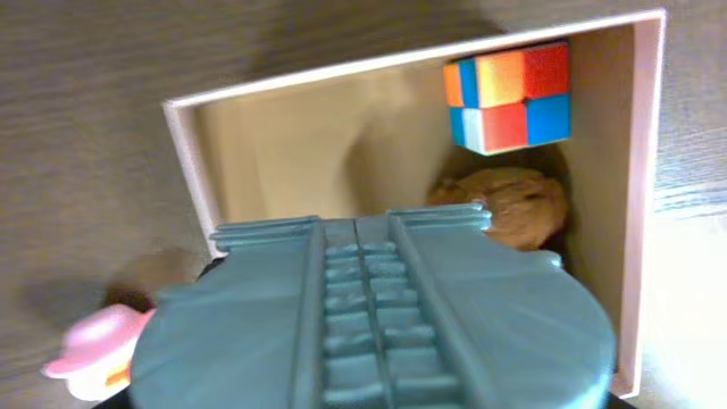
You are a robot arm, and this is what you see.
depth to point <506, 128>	20 cm
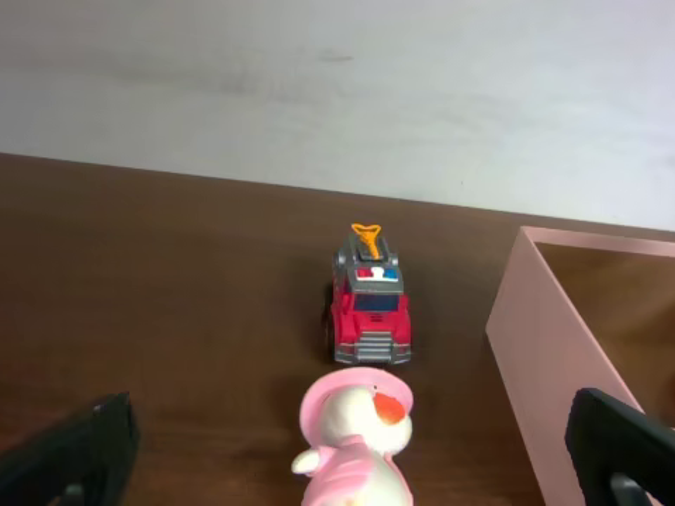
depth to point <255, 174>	63 cm
